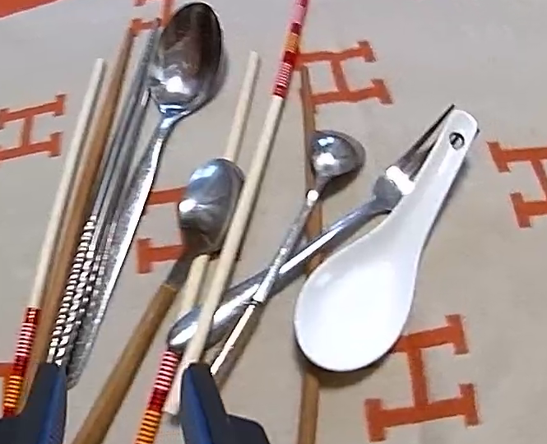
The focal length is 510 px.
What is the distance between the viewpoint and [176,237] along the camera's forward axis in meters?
0.219

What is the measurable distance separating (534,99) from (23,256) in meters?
0.276

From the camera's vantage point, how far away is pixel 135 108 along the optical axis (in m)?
0.254

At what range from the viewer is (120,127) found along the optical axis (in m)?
0.247

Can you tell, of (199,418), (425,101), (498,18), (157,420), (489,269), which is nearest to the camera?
(199,418)

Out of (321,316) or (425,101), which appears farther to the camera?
(425,101)

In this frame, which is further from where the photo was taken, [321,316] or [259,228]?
[259,228]

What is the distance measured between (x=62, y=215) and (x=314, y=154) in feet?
0.406

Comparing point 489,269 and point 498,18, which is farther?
point 498,18

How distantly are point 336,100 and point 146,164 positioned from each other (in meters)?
0.099

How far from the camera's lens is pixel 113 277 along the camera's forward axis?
213 millimetres

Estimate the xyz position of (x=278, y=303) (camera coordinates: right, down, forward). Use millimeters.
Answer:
(3, 33, 202)

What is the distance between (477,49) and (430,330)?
6.26 inches

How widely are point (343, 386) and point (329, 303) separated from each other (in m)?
0.032

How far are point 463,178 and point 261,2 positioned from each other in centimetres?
15.4

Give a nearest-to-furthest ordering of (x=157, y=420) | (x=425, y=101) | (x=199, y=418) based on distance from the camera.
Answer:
(x=199, y=418), (x=157, y=420), (x=425, y=101)

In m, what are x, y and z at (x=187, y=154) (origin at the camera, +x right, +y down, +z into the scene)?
(-0.041, -0.033, 0.239)

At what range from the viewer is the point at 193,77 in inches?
9.58

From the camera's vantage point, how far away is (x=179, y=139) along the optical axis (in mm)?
243

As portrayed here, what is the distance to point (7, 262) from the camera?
0.220 meters

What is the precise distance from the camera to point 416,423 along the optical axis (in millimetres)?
177

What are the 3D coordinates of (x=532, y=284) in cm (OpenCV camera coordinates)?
(11.5, 2.4, 19.7)

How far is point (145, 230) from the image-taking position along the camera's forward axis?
222 millimetres
